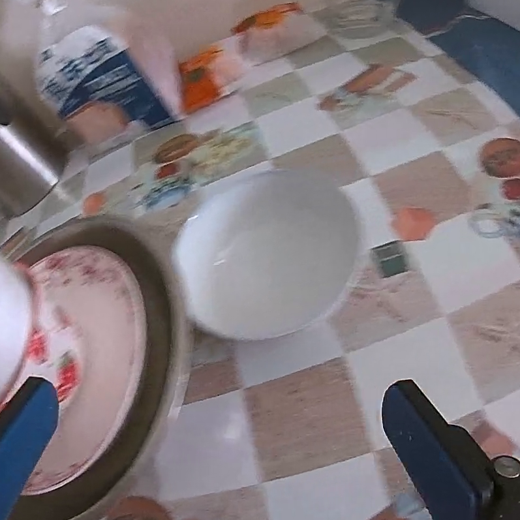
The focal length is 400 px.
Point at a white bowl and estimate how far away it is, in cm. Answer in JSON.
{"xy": [269, 256], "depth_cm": 26.3}
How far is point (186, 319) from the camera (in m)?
0.21
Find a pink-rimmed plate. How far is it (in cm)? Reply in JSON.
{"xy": [87, 282], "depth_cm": 29.0}
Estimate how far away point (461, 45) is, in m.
0.32
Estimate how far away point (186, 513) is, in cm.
21.2
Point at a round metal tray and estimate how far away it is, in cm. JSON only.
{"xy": [59, 512], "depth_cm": 17.7}
